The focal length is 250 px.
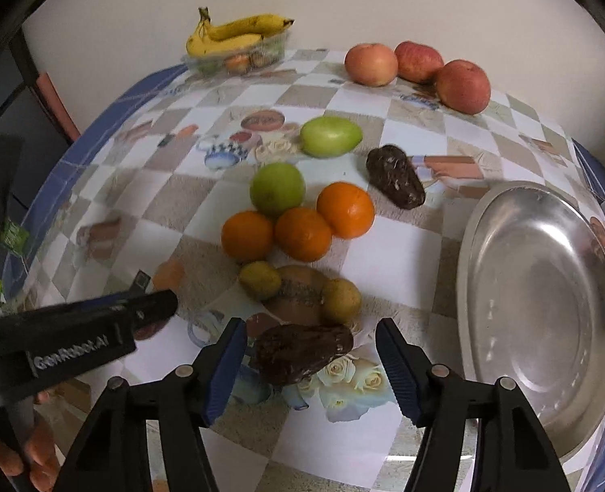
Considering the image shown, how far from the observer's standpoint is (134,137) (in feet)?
0.966

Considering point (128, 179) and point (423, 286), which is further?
point (128, 179)

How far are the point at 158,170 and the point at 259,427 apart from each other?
26.9cm

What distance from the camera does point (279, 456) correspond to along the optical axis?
10.8 centimetres

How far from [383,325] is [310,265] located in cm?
8.0

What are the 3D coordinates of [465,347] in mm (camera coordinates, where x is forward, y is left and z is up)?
(100, -84, -51)

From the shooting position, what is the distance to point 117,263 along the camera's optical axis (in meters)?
0.187

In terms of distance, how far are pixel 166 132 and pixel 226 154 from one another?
0.437ft

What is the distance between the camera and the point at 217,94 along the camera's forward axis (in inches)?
12.06

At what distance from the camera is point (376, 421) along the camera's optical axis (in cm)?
11.4

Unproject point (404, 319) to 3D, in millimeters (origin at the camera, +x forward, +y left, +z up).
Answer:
(142, -64, -46)

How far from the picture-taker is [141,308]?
0.115 metres

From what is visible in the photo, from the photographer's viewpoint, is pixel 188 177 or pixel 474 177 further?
pixel 188 177

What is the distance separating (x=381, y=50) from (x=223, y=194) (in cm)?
26.7

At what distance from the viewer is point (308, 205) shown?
0.627ft

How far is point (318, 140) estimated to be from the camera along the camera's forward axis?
0.189m

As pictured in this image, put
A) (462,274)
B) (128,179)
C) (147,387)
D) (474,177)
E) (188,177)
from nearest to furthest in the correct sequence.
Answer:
1. (147,387)
2. (462,274)
3. (474,177)
4. (188,177)
5. (128,179)
